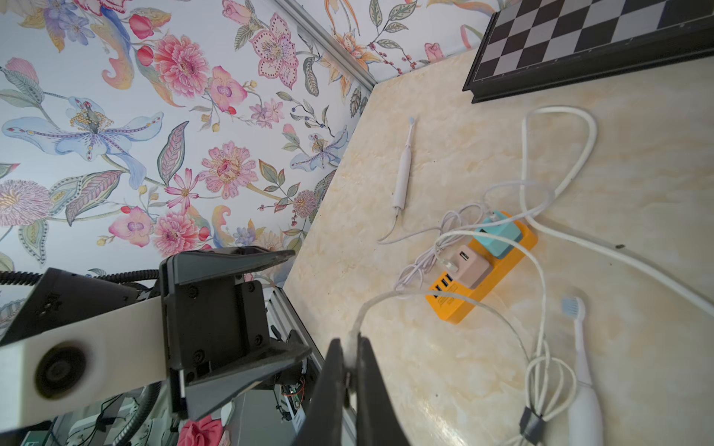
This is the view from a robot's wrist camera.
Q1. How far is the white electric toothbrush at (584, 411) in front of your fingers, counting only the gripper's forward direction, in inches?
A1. 2.6 in.

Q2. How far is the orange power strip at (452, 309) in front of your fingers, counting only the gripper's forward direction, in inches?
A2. 7.3 in.

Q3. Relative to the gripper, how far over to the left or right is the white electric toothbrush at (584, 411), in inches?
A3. 8.3 in to the right.

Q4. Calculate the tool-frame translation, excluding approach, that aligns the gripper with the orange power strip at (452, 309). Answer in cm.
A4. 13.7 cm to the right, 16.8 cm down.

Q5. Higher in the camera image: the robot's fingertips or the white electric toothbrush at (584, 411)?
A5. The robot's fingertips.

